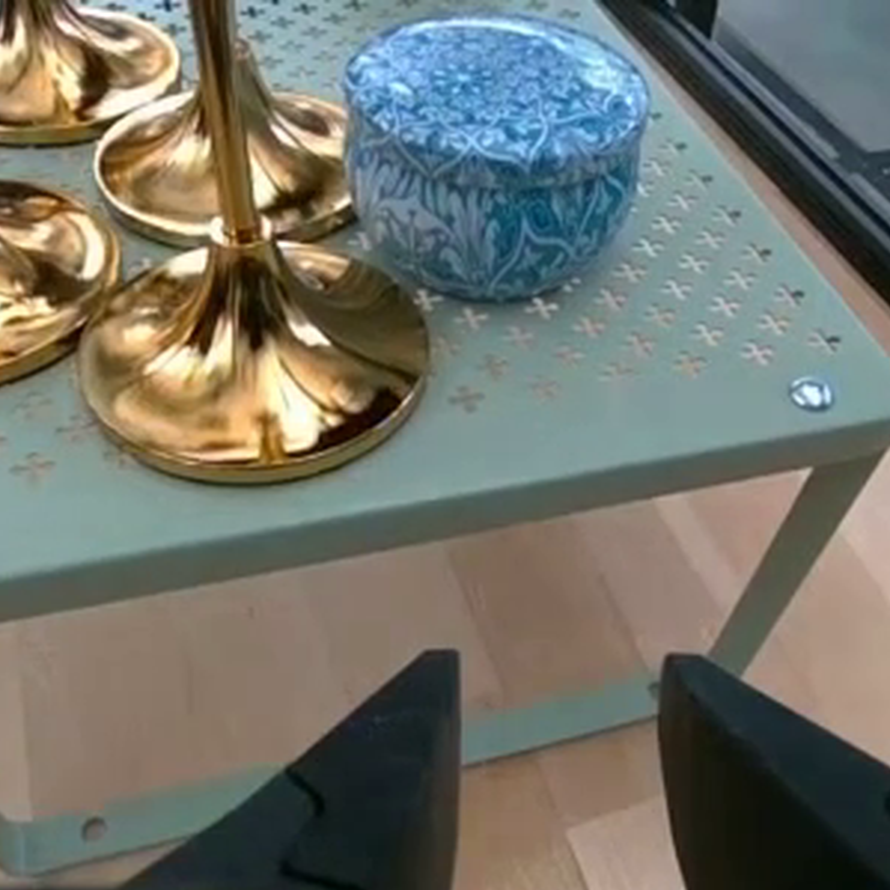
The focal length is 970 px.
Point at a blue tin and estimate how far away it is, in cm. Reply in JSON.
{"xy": [492, 156], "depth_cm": 17.8}
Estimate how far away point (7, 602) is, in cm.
15.9
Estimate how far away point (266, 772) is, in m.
0.280
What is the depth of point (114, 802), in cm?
27.1
